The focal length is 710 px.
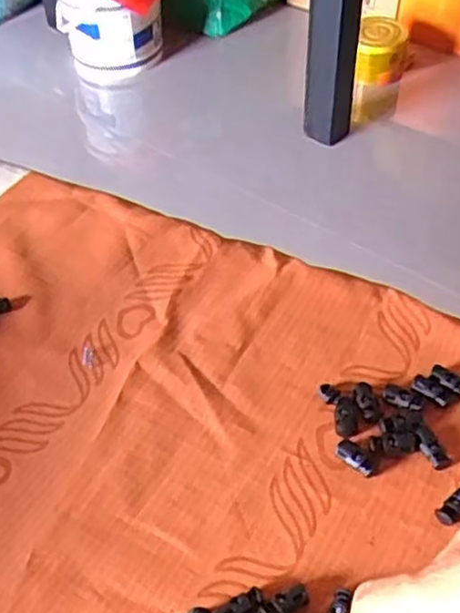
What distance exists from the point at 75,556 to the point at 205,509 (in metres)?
0.081

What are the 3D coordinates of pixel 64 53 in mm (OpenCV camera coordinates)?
(-431, -656, 1851)

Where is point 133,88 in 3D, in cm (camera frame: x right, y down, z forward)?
(-23.2, -52.1, 171.6)

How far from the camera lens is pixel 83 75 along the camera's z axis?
171.5 cm

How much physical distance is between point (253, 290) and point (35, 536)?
24.1 centimetres

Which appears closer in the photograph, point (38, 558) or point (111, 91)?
point (38, 558)

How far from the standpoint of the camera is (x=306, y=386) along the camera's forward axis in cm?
49.0

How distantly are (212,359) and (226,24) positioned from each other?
148.2cm

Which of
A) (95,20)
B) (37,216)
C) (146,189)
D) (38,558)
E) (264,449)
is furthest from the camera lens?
(146,189)

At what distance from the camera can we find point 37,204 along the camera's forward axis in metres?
0.637

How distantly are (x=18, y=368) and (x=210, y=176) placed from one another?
100.3cm

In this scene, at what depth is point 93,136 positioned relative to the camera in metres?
1.869

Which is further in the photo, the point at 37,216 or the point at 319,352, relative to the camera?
the point at 37,216

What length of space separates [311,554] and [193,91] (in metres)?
1.485

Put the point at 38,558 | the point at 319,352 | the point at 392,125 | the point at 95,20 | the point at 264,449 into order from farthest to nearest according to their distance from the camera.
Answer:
1. the point at 392,125
2. the point at 95,20
3. the point at 319,352
4. the point at 264,449
5. the point at 38,558

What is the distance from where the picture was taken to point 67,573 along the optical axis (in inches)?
15.85

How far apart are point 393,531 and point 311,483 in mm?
56

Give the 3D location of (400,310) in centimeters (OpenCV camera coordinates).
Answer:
(12.7, 0.3, 53.7)

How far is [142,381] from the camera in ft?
1.631

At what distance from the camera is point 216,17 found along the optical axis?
176.2cm

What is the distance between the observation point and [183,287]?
0.556 meters

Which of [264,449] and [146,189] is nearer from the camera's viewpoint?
[264,449]

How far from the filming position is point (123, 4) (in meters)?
1.556
